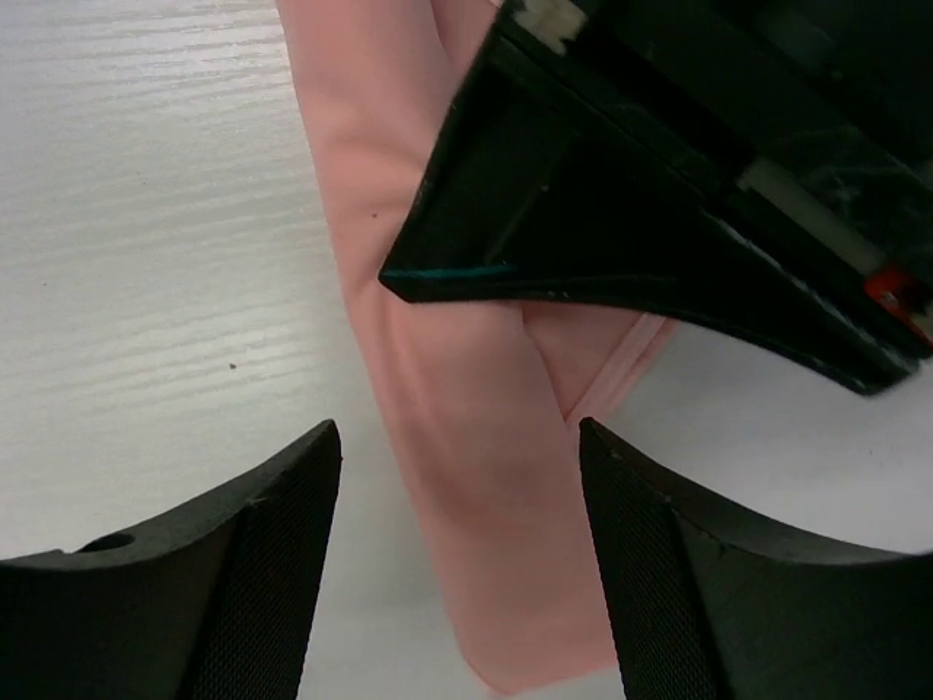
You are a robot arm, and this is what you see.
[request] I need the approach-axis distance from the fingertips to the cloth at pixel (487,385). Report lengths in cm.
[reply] 2.5 cm
